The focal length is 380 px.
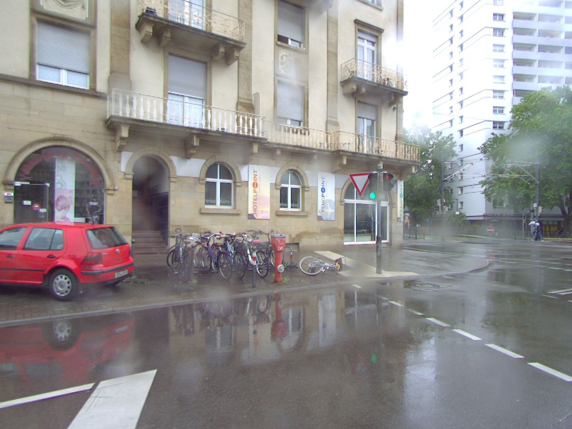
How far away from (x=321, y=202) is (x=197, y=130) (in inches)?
284

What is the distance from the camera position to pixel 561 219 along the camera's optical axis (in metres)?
62.5

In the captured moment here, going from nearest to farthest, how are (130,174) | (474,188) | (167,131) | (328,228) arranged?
(167,131), (130,174), (328,228), (474,188)

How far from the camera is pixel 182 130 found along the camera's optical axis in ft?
45.6

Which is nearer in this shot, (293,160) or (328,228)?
(293,160)

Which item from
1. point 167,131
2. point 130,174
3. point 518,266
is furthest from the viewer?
point 518,266

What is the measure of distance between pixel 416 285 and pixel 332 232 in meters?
9.62

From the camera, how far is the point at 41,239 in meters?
7.15

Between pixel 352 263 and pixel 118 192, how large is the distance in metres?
8.43

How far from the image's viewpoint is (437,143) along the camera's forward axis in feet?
250

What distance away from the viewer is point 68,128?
39.3 ft

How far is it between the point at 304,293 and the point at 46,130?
40.0 ft

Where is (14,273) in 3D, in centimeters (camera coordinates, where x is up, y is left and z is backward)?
(-111, 532, -711)

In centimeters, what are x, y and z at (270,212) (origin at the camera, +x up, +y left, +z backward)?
(7, 69, -1679)

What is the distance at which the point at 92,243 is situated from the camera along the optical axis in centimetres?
726

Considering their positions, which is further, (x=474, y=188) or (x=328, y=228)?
(x=474, y=188)

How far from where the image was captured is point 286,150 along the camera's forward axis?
17292 millimetres

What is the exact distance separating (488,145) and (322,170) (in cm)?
6241

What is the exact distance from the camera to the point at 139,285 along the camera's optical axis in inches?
328

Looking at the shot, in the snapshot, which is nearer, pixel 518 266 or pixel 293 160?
pixel 293 160

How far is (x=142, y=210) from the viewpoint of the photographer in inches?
635

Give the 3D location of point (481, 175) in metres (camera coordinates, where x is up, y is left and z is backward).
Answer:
(6.84, -35.64, -72.89)

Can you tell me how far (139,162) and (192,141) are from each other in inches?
190
